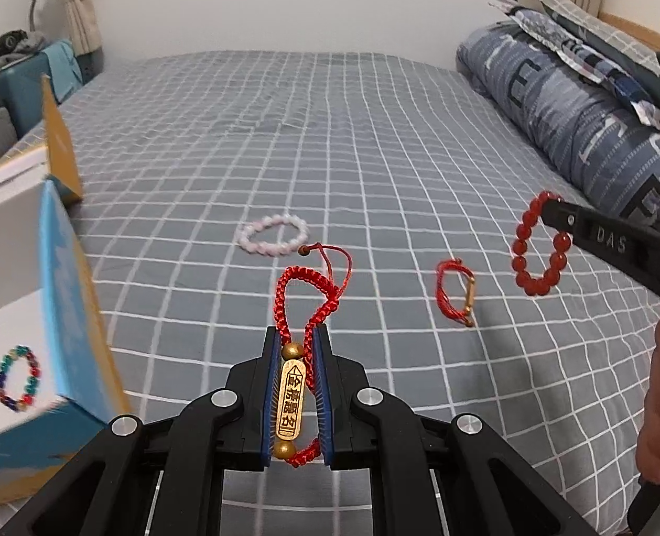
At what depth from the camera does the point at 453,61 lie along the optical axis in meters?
0.994

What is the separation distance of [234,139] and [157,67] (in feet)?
2.219

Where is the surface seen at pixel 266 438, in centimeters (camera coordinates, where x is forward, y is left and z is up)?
(6.6, 1.4, -4.0)

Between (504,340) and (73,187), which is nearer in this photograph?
(504,340)

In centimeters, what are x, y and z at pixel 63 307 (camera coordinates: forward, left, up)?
(14.8, 16.2, -2.6)

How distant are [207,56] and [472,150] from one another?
0.919m

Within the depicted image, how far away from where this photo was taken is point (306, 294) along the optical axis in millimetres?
301

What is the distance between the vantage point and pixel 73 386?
110 millimetres

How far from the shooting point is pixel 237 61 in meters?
0.884

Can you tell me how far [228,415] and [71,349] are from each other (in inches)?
5.34

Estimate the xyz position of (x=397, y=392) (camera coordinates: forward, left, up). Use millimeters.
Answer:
(240, -55, -98)

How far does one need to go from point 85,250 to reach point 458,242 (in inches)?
18.06

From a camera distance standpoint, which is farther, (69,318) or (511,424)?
(511,424)

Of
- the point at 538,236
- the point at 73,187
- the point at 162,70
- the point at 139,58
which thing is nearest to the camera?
the point at 73,187

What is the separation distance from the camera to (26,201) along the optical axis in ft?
0.643

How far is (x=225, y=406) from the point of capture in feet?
0.228

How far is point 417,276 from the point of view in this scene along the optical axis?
0.331 m

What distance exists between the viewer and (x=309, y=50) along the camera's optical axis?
0.975 metres

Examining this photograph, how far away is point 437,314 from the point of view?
29.8 cm

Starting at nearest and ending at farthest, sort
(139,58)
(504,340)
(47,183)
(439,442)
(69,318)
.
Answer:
(439,442)
(69,318)
(47,183)
(504,340)
(139,58)

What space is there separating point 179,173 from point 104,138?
1.060 feet

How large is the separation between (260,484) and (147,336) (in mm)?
160

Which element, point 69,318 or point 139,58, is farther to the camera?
point 139,58
